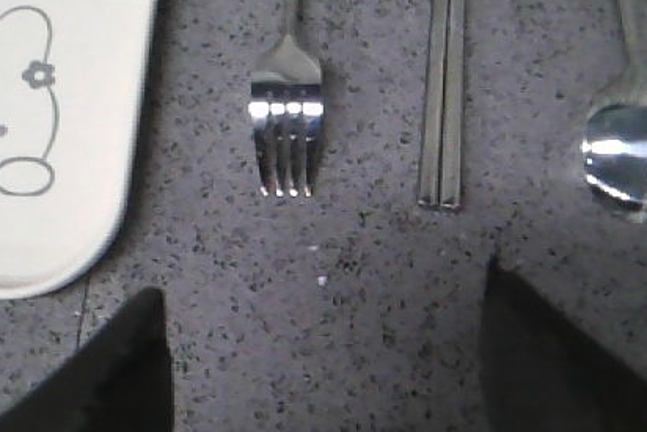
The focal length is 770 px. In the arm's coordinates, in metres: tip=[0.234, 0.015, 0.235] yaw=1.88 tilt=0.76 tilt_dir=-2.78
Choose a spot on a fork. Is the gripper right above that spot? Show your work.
Fork: at (286, 80)
Going straight down, the gripper lands at: (353, 395)
Error right in the image: about -0.018 m
Error up in the image: about 0.097 m
Image right, in the arm's axes = (cos(yaw), sin(yaw)) = (cos(1.88), sin(1.88)) = (-0.304, 0.953)
Image up, in the arm's axes = (-sin(yaw), cos(yaw)) = (-0.953, -0.304)
Move = error right * image right + error up * image up = -0.018 * (-0.304, 0.953) + 0.097 * (-0.953, -0.304) = (-0.087, -0.047) m
Goal = tip + move = (0.234, 0.015) + (-0.087, -0.047) = (0.147, -0.032) m
Distance to move = sqrt((-0.087)^2 + (-0.047)^2) = 0.099 m
Lined up (within 0.02 m)? 0.099 >= 0.02, so no
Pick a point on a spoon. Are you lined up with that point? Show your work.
Spoon: at (638, 146)
Going straight down, the gripper lands at: (353, 395)
Error right in the image: about 0.096 m
Error up in the image: about 0.075 m
Image right, in the arm's axes = (cos(yaw), sin(yaw)) = (cos(1.88), sin(1.88)) = (-0.304, 0.953)
Image up, in the arm's axes = (-sin(yaw), cos(yaw)) = (-0.953, -0.304)
Move = error right * image right + error up * image up = 0.096 * (-0.304, 0.953) + 0.075 * (-0.953, -0.304) = (-0.101, 0.069) m
Goal = tip + move = (0.234, 0.015) + (-0.101, 0.069) = (0.133, 0.084) m
Distance to move = sqrt((-0.101)^2 + 0.069^2) = 0.122 m
Lined up (within 0.02 m)? 0.122 >= 0.02, so no
